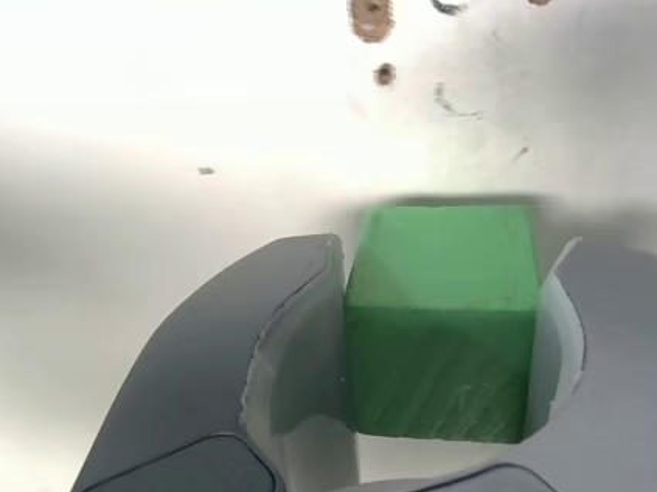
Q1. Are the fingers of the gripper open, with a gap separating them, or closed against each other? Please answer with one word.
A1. Open

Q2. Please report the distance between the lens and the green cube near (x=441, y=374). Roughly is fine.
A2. The camera is 12 cm from the green cube near (x=441, y=374).

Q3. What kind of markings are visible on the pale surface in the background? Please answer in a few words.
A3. Scattered brown and dark spots and smudges

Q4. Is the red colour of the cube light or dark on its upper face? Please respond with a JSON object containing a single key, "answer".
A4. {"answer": "The cube is not red; it is green, and its upper face is a lighter green than the face below it."}

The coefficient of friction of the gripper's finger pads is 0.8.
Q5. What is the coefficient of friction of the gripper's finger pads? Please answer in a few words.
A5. 0.8

